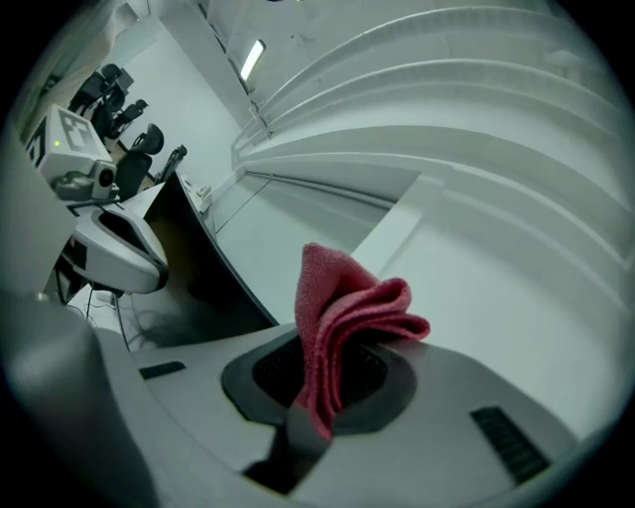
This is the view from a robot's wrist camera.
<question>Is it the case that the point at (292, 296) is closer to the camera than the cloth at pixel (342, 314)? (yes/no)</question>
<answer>no</answer>
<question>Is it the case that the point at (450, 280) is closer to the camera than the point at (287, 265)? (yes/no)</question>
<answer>yes</answer>
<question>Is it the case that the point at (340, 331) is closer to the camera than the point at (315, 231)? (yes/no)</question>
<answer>yes</answer>
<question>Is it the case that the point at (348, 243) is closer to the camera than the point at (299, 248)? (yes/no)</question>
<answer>yes</answer>
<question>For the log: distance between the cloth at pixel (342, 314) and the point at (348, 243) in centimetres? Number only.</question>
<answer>61.6</answer>
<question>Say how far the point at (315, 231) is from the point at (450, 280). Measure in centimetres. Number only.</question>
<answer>67.9</answer>
